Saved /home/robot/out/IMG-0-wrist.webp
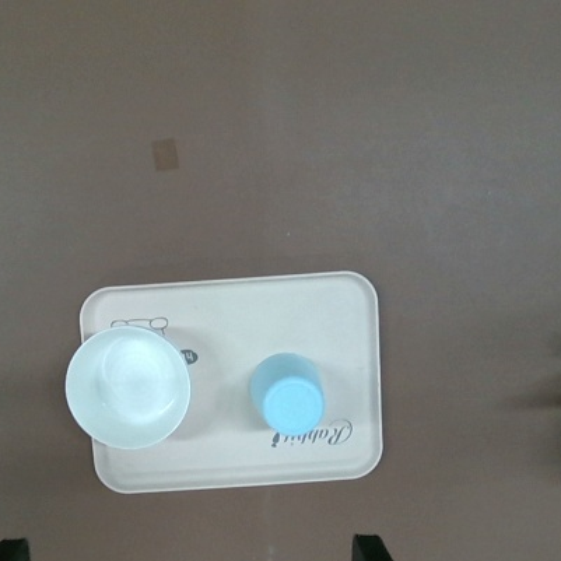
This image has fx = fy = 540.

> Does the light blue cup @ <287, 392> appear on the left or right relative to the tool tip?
right
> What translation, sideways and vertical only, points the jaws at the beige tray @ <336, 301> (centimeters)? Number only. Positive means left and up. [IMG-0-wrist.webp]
[-12.1, +6.9]
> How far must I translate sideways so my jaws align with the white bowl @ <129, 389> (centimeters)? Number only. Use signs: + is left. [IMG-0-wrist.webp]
+9.1
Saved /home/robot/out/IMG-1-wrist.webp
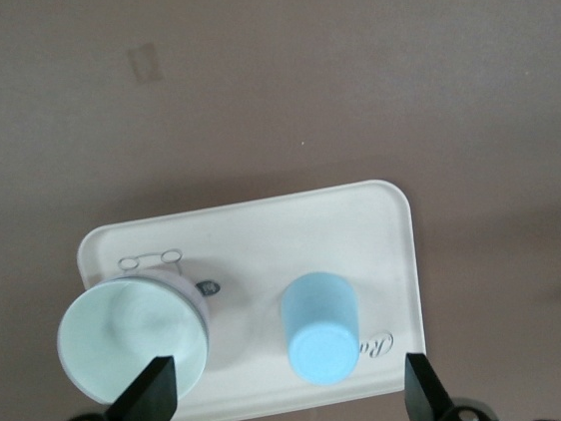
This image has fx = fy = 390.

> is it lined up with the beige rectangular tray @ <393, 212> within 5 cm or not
No.
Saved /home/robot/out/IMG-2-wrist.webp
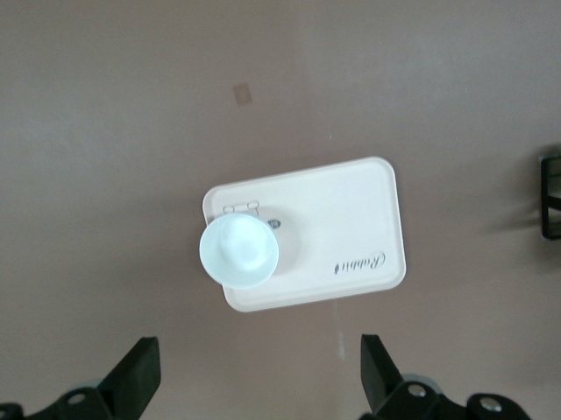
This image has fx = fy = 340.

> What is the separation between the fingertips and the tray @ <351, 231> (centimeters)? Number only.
40.5
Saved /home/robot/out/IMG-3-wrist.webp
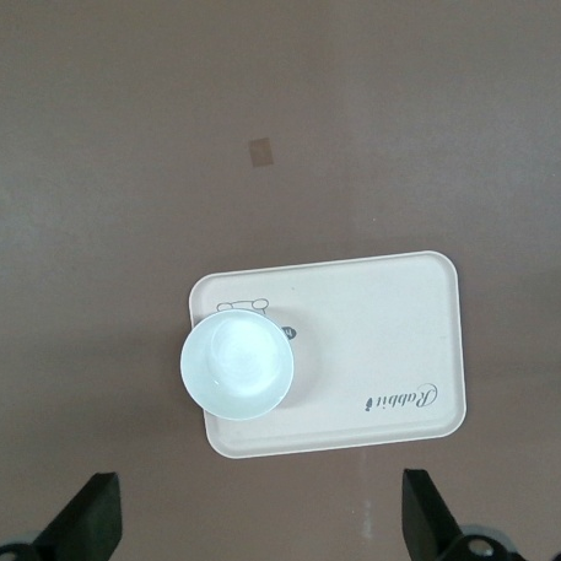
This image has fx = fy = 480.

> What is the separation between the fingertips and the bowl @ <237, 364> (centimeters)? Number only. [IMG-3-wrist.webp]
37.9
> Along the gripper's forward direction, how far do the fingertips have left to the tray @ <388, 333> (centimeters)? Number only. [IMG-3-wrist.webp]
38.7
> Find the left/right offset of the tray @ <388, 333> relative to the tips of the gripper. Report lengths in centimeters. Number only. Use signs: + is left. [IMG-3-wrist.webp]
-11.9
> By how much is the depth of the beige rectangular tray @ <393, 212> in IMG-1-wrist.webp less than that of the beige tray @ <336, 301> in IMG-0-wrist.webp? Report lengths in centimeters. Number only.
19.8
